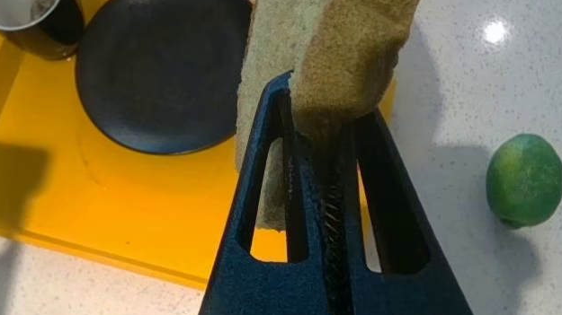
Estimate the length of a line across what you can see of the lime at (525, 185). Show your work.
Actual span ≈ 8.3 cm
Opposite edges: (525, 133), (525, 227)
Apparent span = 227 − 133 = 94 px
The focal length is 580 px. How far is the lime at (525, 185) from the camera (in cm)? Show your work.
Distance from the camera = focal length × actual span ÷ apparent span = 580 × 8.3 ÷ 94 = 51.2 cm
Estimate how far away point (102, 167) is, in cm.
58.6
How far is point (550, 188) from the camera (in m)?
0.492
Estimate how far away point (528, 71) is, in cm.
58.8
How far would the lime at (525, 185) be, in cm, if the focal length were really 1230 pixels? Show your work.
Distance from the camera = focal length × actual span ÷ apparent span = 1230 × 8.3 ÷ 94 = 108.6 cm
